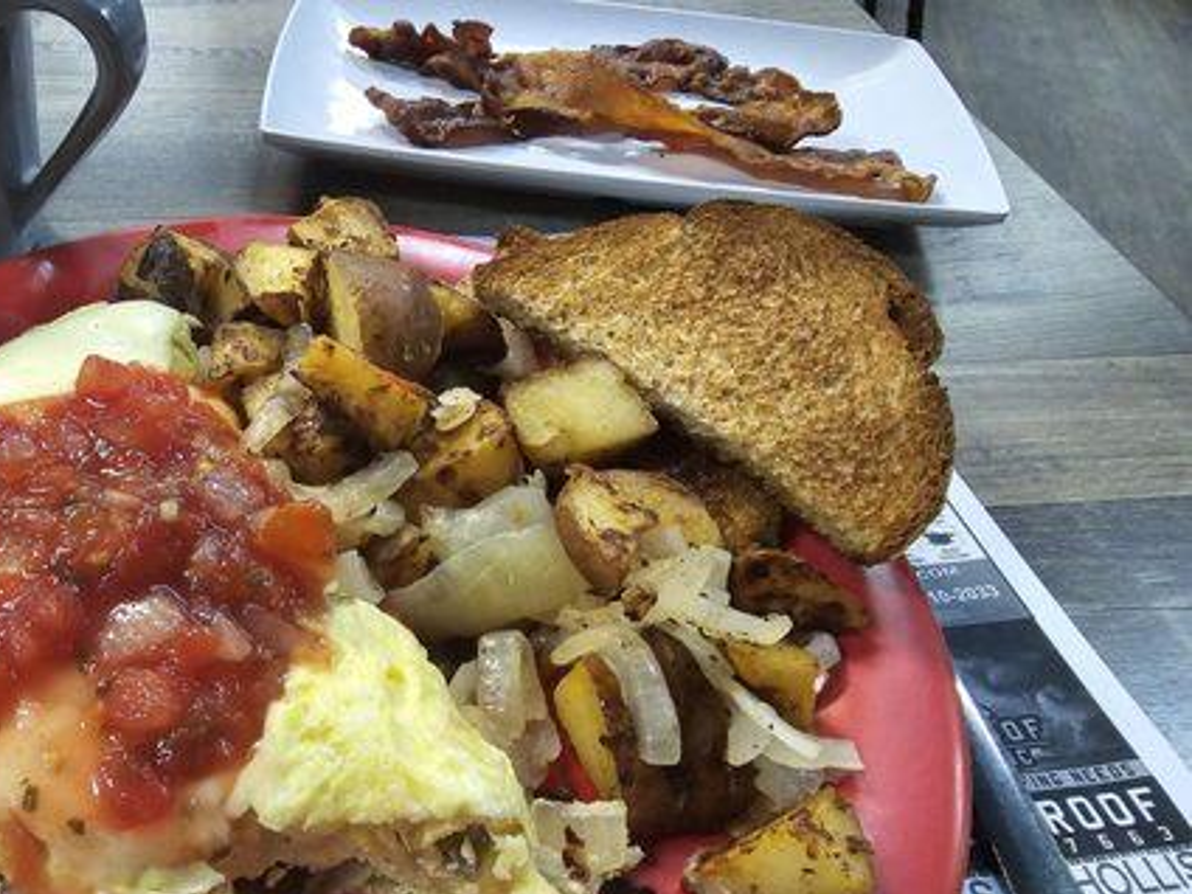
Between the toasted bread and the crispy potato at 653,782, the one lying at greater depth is the toasted bread.
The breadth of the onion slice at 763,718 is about 14mm.
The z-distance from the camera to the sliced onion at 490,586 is 426mm.
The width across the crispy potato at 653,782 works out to 30mm.
